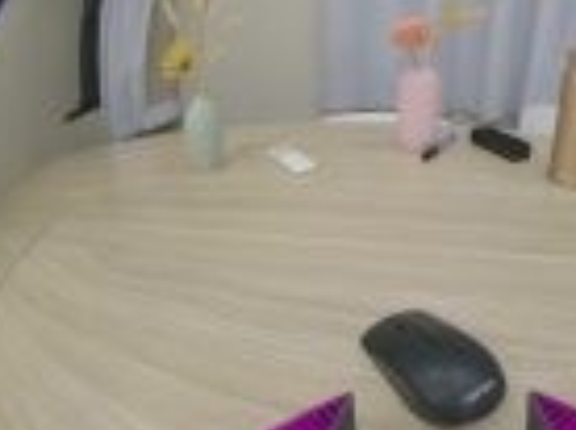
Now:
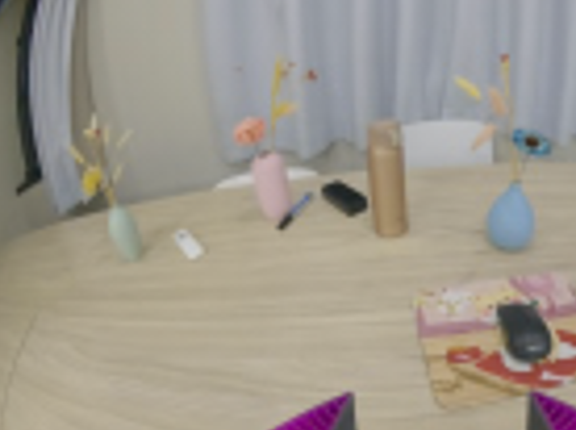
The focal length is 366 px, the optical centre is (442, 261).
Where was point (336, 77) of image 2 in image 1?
[465, 41]
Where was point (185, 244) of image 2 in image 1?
[288, 158]
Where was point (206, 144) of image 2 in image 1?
[304, 90]
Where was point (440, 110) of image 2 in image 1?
hidden
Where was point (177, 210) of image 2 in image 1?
[273, 134]
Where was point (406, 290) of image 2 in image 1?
out of view
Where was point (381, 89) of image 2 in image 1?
[513, 62]
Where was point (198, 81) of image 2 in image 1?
[307, 20]
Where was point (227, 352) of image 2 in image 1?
[366, 279]
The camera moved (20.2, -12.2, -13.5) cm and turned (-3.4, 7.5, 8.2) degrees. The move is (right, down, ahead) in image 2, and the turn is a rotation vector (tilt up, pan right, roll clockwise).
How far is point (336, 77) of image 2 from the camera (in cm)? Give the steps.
In image 1: (465, 41)
Lens distortion: too large to triangulate
Estimated depth ≈ 109.3 cm
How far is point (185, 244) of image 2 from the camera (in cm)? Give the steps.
In image 1: (288, 158)
Lens distortion: too large to triangulate
Estimated depth ≈ 63.7 cm
